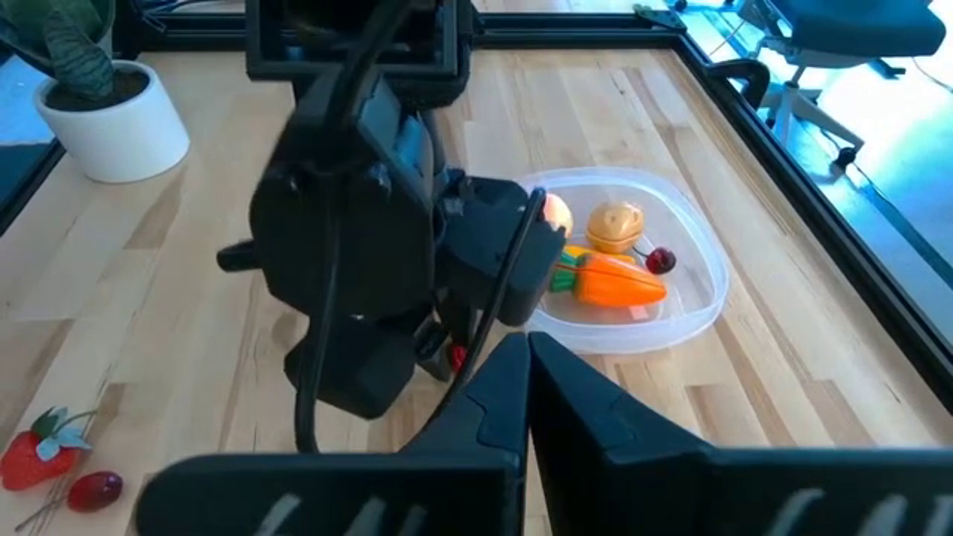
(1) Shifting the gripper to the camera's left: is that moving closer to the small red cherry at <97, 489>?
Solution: yes
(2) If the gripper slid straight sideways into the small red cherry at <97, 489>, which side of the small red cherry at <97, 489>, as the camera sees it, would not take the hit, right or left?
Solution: left
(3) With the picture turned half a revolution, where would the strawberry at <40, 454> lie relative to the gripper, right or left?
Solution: right
